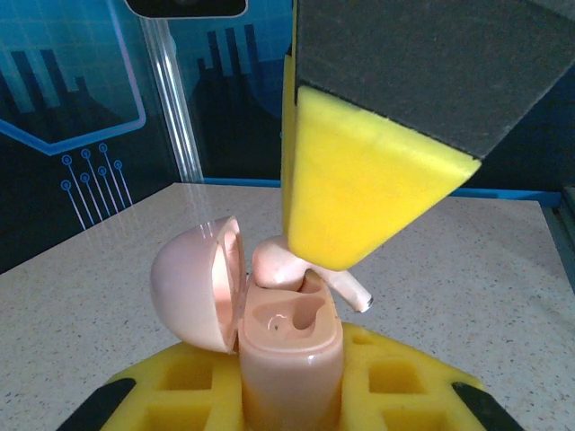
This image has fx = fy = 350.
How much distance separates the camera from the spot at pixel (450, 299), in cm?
34.3 centimetres, roughly.
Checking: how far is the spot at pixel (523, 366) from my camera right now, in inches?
It's about 10.4 inches away.
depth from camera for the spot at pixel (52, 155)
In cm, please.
Looks like 57.1 centimetres.
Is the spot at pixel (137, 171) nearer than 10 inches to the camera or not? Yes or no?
No.
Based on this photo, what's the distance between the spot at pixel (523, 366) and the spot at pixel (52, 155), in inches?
About 26.7 inches.
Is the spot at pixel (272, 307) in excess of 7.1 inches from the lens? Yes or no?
No.
